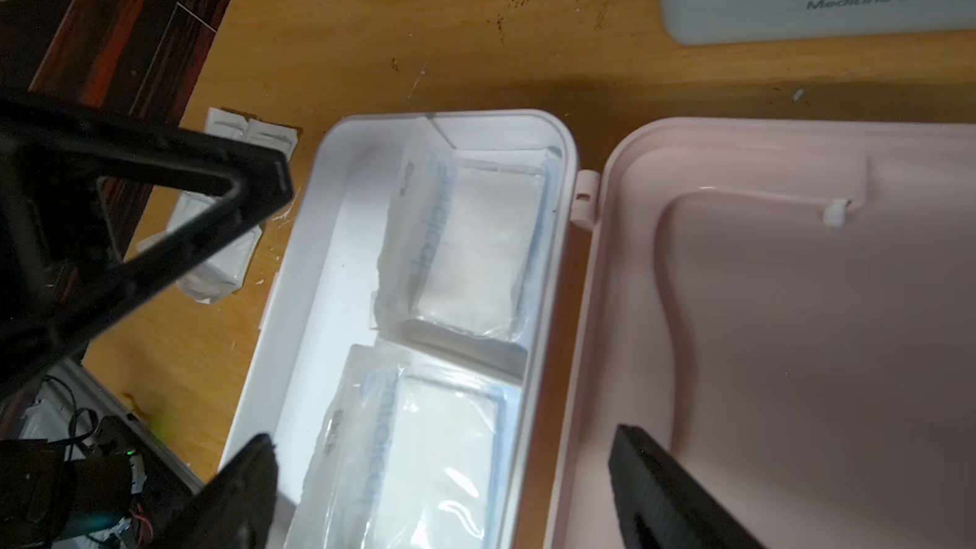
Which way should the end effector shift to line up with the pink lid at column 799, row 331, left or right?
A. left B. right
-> B
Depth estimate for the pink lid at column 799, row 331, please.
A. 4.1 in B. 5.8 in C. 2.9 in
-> B
